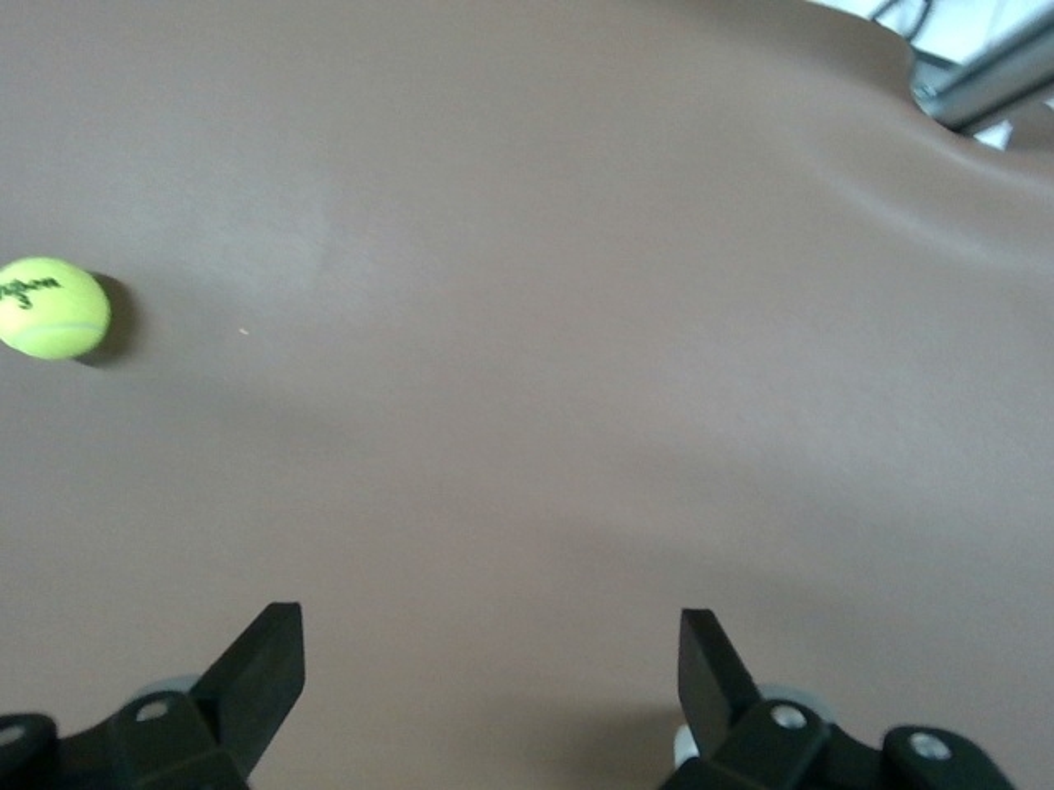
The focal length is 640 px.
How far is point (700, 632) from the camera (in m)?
0.134
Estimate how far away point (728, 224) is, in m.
0.474
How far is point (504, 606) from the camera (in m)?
0.493
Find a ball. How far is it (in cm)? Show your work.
Position in the image: (53, 303)
Opposite edges: (55, 259), (55, 359)
Size in pixels = 359 - 259 = 100 px
True size ≈ 6.7 cm
Depth = focal length × true size / size in pixels = 640 × 6.7 / 100 = 42.9 cm
